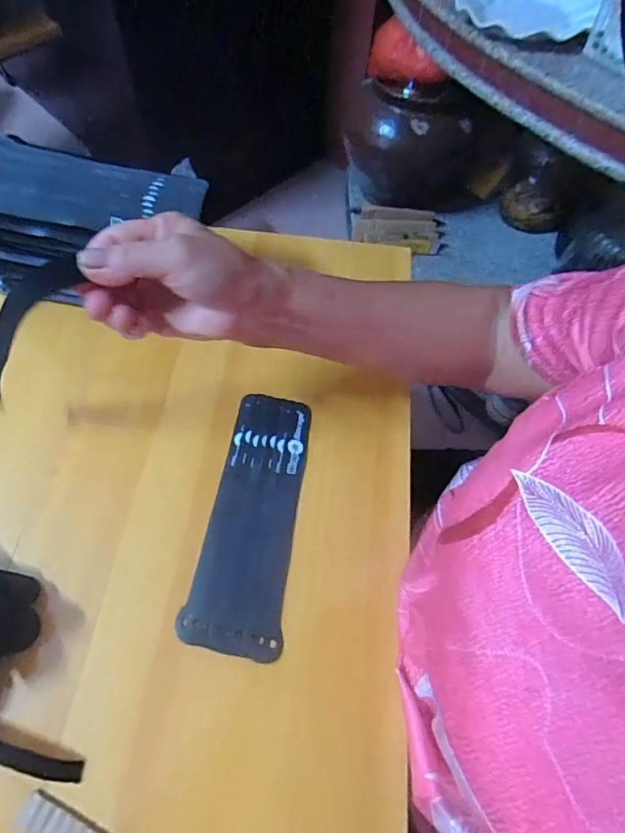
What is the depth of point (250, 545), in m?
0.392
